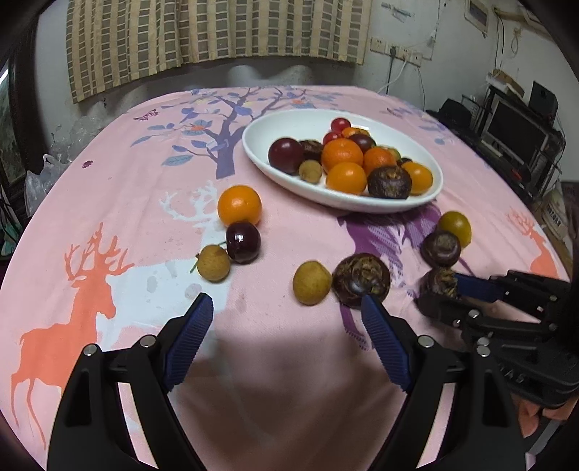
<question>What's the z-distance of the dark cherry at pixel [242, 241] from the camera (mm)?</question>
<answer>153 mm.</answer>
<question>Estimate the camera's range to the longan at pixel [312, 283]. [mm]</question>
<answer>137 mm.</answer>
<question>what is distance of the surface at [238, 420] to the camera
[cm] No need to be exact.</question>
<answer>9 cm.</answer>
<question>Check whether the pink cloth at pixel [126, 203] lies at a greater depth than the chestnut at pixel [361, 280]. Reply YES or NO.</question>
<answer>YES.</answer>
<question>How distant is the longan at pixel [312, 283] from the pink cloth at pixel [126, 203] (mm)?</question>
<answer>215 mm.</answer>
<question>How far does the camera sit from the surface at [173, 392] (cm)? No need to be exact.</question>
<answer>10 cm.</answer>
